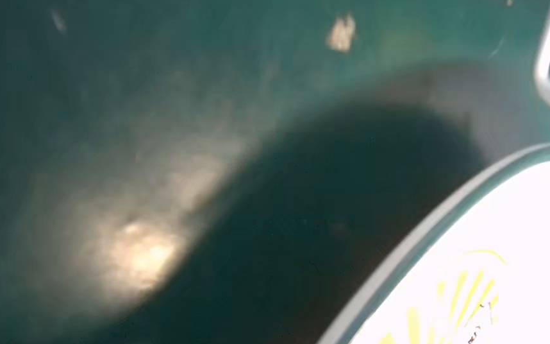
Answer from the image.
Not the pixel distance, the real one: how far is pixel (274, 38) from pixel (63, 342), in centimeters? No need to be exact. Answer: approx. 5 centimeters
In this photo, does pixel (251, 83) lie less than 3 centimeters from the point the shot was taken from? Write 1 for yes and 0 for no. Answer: 0
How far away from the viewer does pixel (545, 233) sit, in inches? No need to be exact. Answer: approx. 6 inches
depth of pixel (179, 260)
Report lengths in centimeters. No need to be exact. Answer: approx. 8 centimeters
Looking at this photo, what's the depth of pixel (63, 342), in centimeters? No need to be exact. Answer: approx. 7 centimeters
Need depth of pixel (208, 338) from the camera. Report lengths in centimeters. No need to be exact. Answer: approx. 8 centimeters
